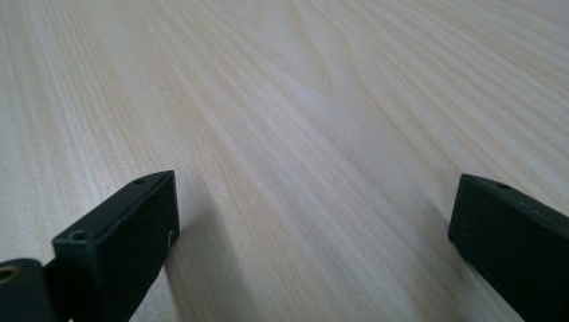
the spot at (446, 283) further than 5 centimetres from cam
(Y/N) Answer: Y
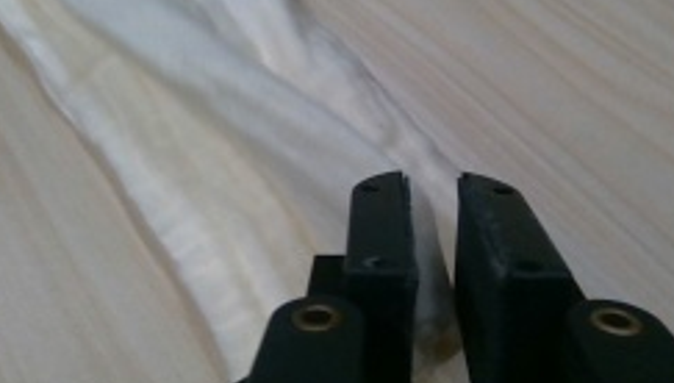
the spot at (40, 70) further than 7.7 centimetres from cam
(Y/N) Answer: Y
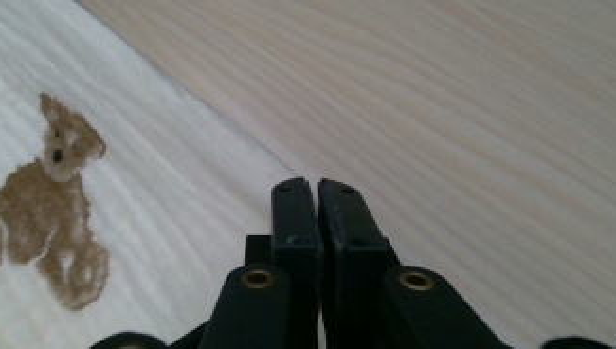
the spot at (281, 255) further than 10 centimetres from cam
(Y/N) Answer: N
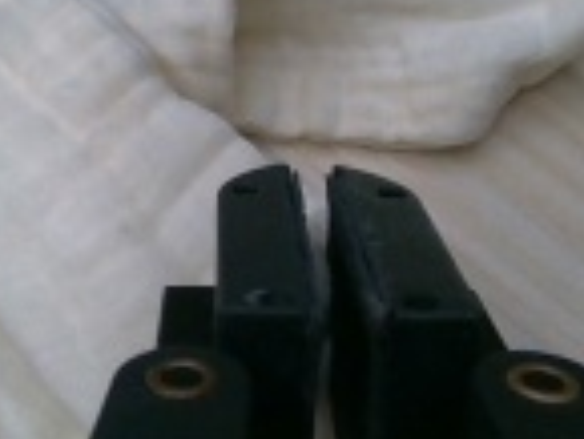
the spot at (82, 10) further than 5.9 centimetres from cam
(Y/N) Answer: Y
